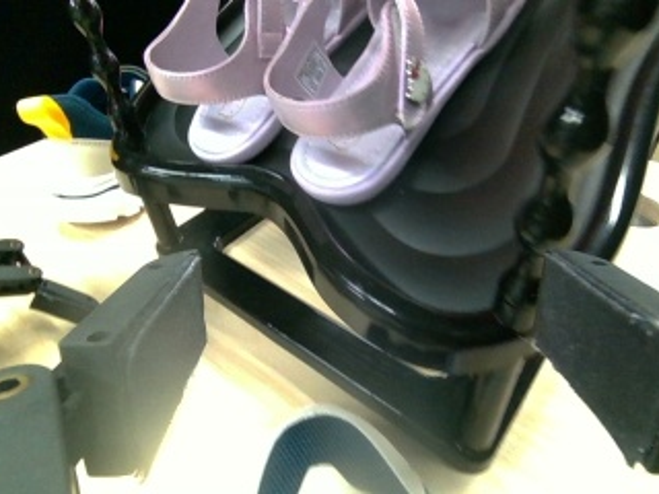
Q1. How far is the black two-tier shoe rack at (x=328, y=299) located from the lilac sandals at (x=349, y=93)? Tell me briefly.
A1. That's roughly 7.8 cm.

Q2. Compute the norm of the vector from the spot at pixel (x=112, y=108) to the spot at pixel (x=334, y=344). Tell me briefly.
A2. 19.6 cm

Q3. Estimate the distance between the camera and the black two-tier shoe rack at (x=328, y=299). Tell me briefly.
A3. 17.8 cm from the camera.

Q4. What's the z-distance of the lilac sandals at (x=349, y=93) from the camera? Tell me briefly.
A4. Depth: 15.6 cm.

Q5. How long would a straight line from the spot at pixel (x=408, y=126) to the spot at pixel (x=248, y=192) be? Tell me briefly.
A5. I get 8.6 cm.

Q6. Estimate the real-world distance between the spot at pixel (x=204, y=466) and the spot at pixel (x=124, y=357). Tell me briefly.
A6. 19.2 cm

